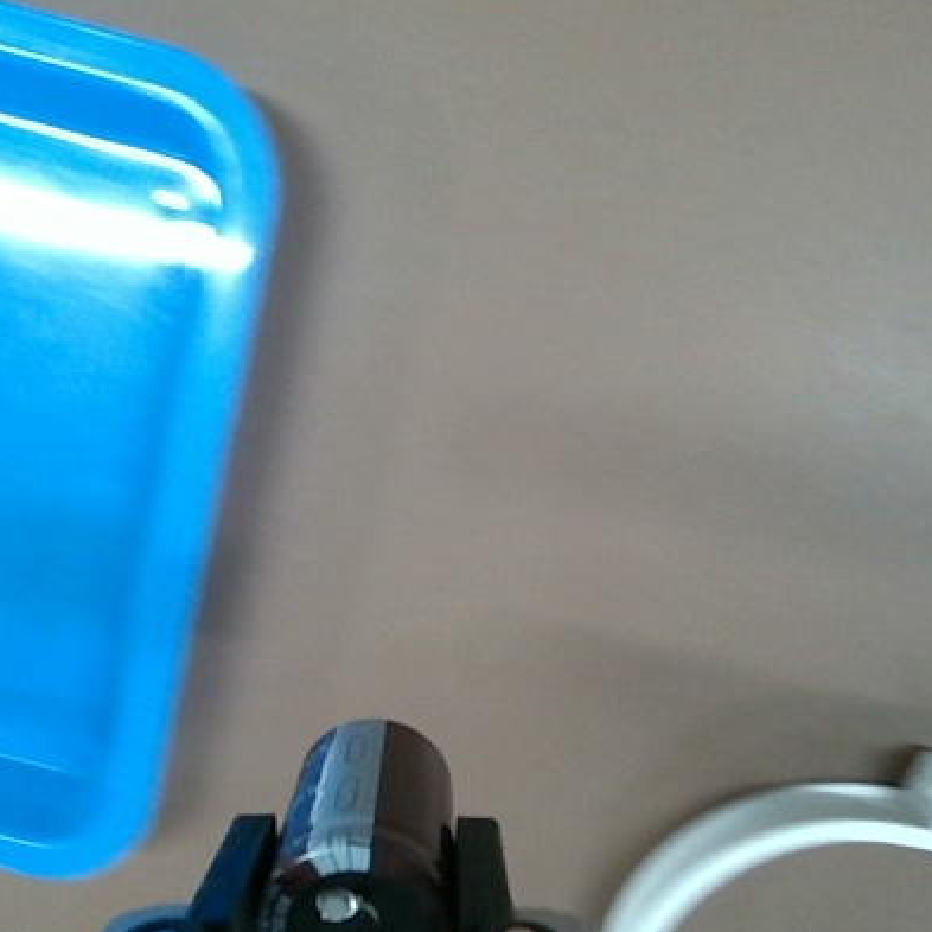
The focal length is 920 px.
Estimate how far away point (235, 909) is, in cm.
12.9
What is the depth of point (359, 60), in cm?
27.3
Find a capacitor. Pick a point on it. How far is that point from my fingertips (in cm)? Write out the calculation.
Where the fingertips would meet: pixel (362, 903), depth ~ 16.4 cm
Capacitor: pixel (356, 907), depth ~ 12.9 cm
Ahead = object depth - fingertip depth = 12.9 - 16.4 = -3.5 cm
Right of the fingertips ~ 0.1 cm
Down from the fingertips ~ -1.3 cm
Straight-line distance = sqrt(ahead**2 + right**2 + down**2) = sqrt((-3.5)**2 + 0.1**2 + (-1.3)**2) = 3.7 cm
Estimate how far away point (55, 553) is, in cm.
31.3
